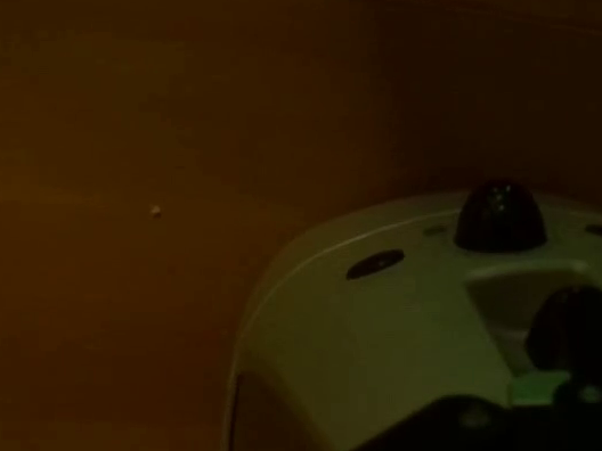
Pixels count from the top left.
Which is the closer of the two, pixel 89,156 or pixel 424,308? pixel 424,308
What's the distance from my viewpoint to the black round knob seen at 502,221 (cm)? about 23 cm
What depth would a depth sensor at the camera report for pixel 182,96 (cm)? about 28 cm
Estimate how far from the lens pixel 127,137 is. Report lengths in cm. about 28 cm
